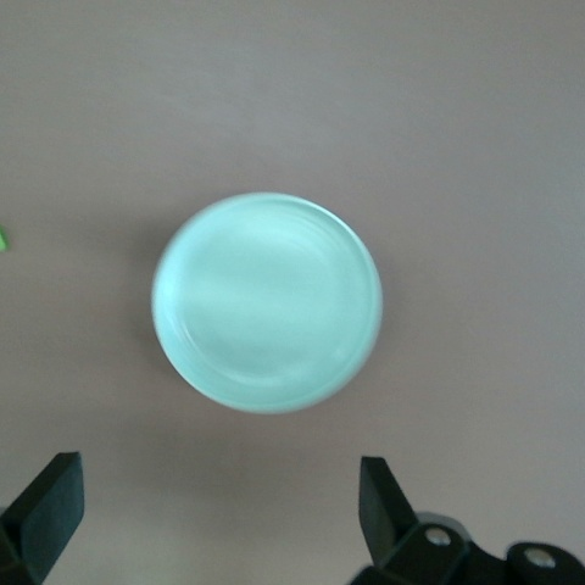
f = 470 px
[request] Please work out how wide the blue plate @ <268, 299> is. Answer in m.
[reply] 0.203m.
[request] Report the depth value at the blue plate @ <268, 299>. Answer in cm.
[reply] 43.4cm.
